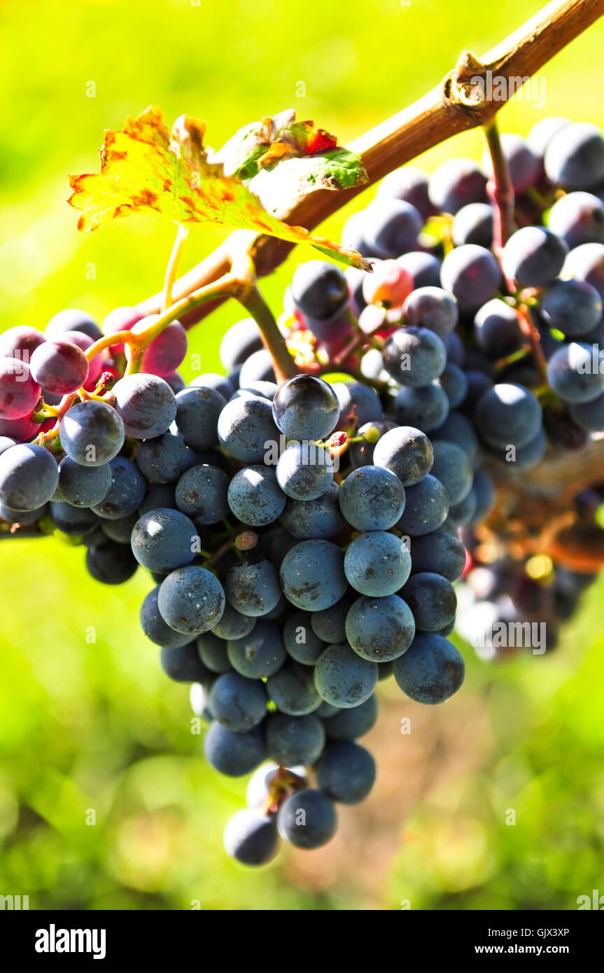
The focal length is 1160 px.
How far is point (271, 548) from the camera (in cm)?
25.5
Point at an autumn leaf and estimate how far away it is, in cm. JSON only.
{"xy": [182, 183], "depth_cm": 23.6}
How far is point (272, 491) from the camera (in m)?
0.241
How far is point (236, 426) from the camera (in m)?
0.243
